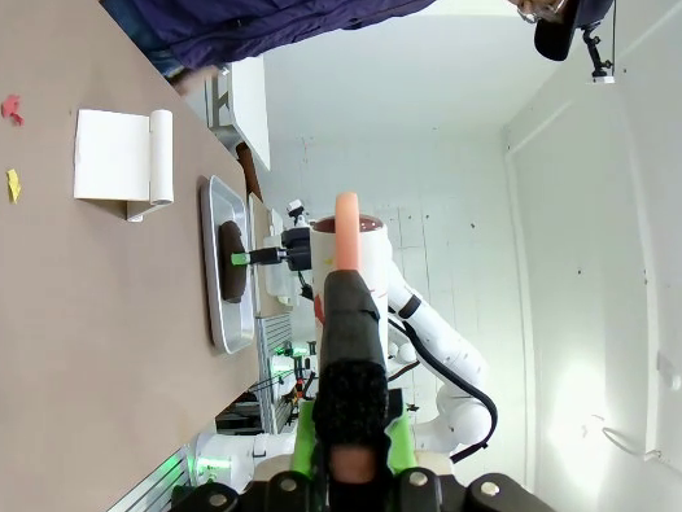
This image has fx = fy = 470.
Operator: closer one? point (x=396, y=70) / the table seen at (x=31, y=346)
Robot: The table seen at (x=31, y=346) is nearer.
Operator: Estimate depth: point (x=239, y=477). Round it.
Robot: Roughly 1.0 meters.
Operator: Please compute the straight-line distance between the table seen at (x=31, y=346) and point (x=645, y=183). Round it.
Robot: Best guess: 2.6 meters.
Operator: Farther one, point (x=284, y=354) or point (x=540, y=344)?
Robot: Point (x=540, y=344) is more distant.
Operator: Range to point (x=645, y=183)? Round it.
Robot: 2.1 meters.
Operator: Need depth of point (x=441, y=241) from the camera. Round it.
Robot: Estimated at 3.9 meters.
